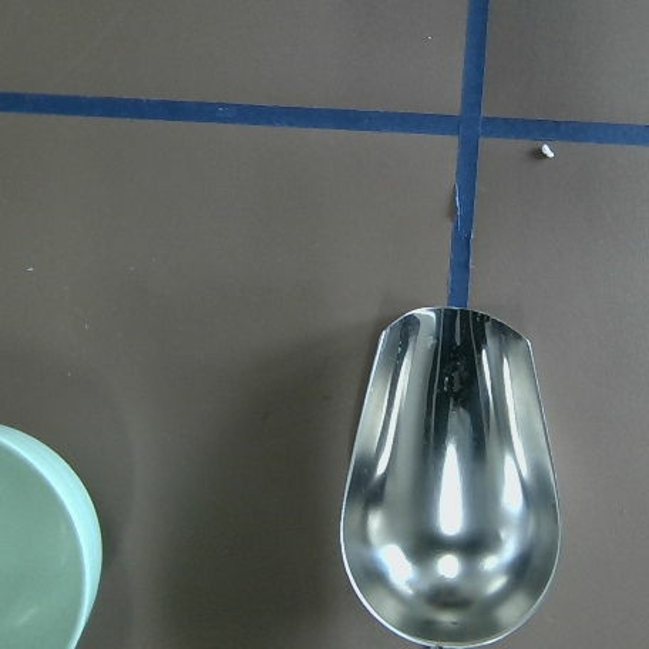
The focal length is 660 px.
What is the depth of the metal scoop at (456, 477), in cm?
30.4
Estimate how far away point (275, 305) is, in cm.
32.8
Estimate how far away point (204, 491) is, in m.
0.332
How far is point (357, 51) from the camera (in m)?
0.322
